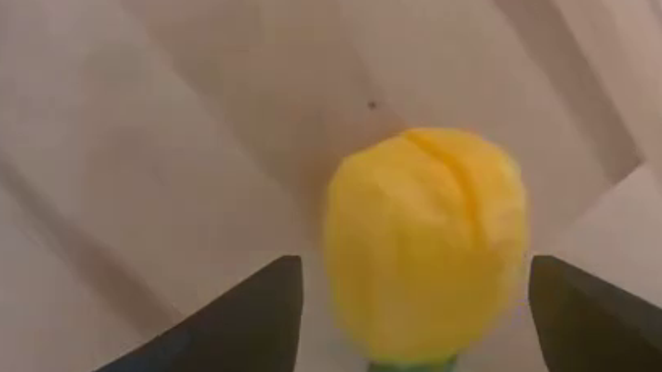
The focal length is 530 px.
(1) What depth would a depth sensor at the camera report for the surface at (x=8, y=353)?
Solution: approximately 15.2 cm
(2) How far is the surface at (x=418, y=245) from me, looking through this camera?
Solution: approximately 11.6 cm
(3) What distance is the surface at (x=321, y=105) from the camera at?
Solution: approximately 14.9 cm
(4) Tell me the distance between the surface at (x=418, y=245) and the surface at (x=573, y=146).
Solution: approximately 8.0 cm
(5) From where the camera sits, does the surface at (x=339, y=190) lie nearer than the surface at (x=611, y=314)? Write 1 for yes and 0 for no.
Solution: 0
